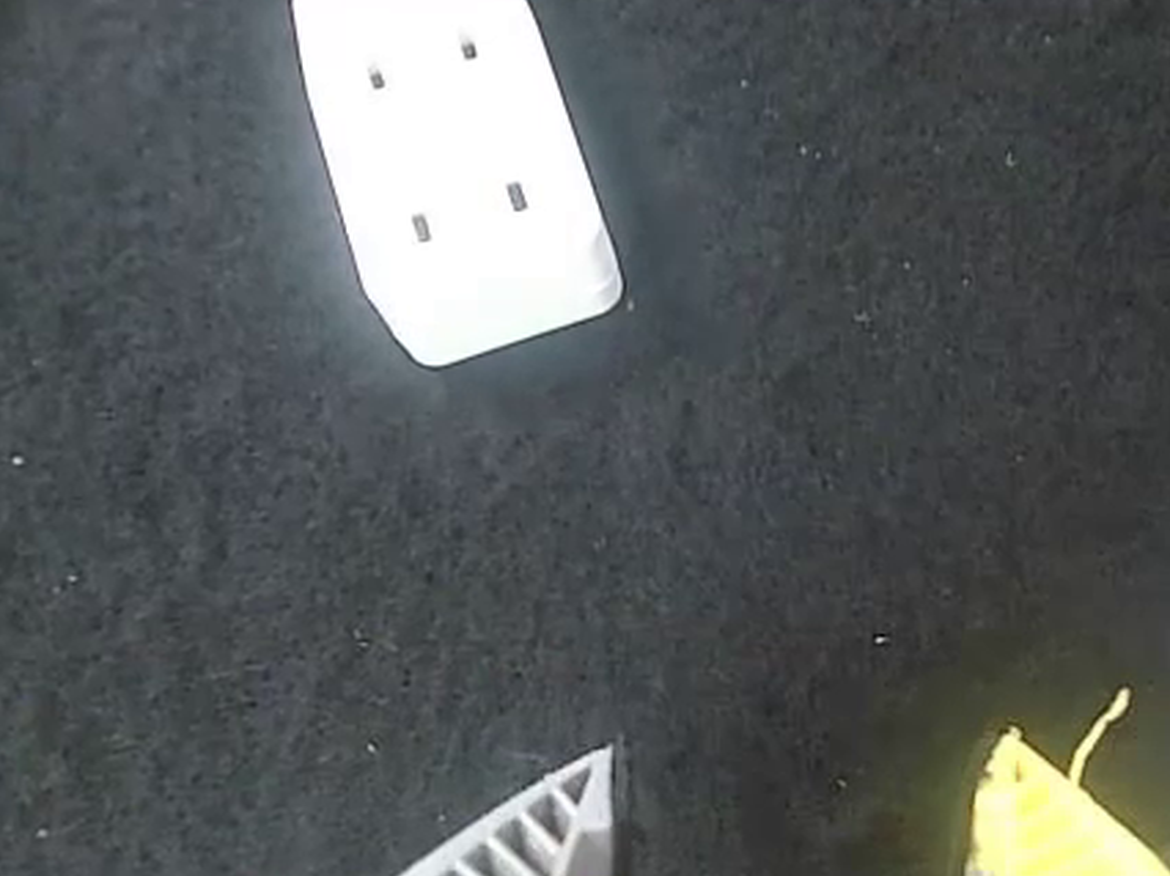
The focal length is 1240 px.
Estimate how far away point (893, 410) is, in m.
0.167
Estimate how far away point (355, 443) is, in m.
0.165
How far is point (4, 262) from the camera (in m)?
0.171
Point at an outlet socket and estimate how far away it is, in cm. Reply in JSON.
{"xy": [460, 160], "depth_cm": 14.9}
